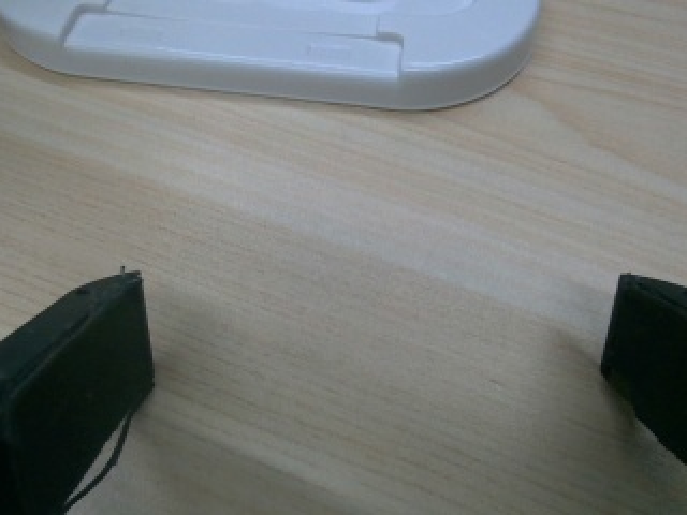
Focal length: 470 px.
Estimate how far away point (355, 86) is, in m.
0.125
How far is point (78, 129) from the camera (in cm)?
12.8
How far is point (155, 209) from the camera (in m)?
0.116
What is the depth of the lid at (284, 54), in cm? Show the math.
Real size ≈ 14.6 cm
Endpoints: (22, 54), (529, 54)
Size in pixels = 529 - 22 = 507 px
Distance = focal length * real size / size in pixels = 470 * 14.6 / 507 = 13.5 cm
